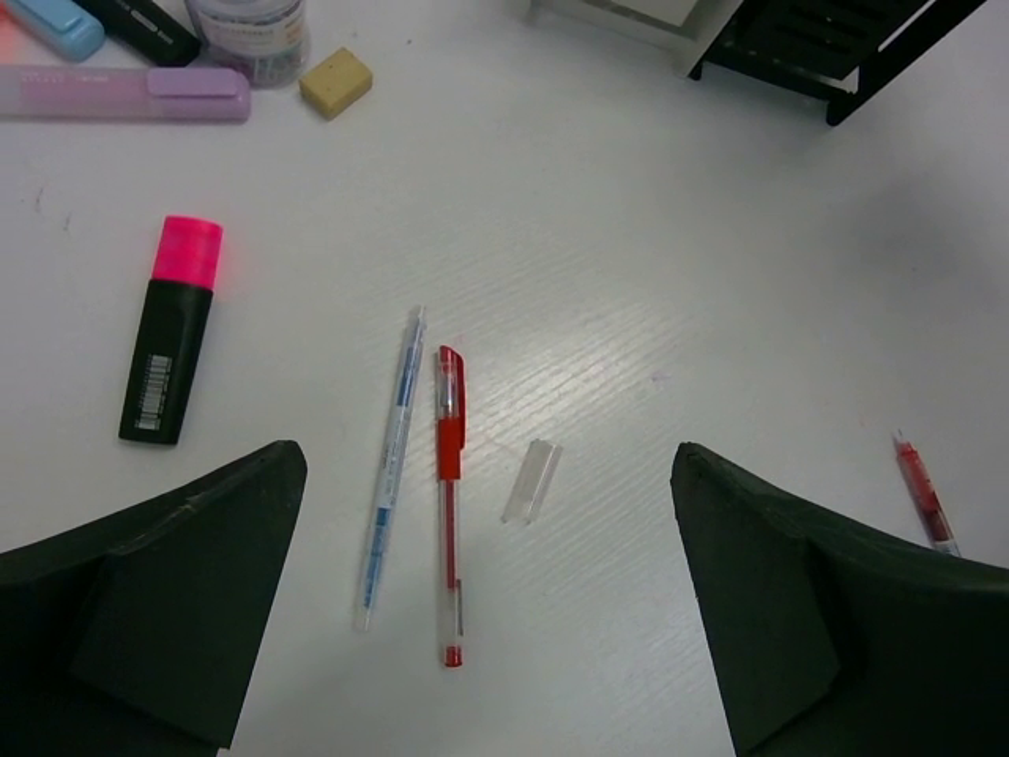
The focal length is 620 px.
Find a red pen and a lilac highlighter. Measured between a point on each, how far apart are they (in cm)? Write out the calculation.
Red pen: pixel (450, 387), depth ≈ 30.2 cm
Lilac highlighter: pixel (33, 90), depth ≈ 28.7 cm
Difference in the image plane ≈ 23.9 cm
Depth difference = 30.2 - 28.7 = 1.5 cm
Total distance = √(difference in the image plane² + depth difference²) = √(23.9² + 1.5²) = 23.9 cm
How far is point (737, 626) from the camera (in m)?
0.109
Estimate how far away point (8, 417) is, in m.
0.263
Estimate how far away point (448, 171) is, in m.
0.335
